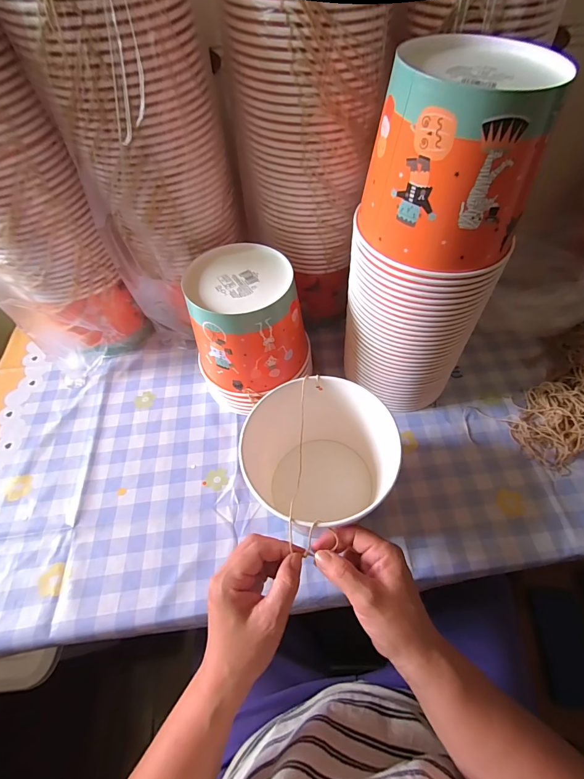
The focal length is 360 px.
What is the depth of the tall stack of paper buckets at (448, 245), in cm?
40.6
